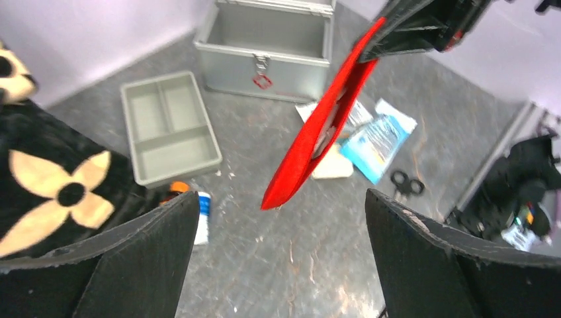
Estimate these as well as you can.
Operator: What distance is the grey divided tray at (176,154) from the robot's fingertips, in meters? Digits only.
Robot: 0.434
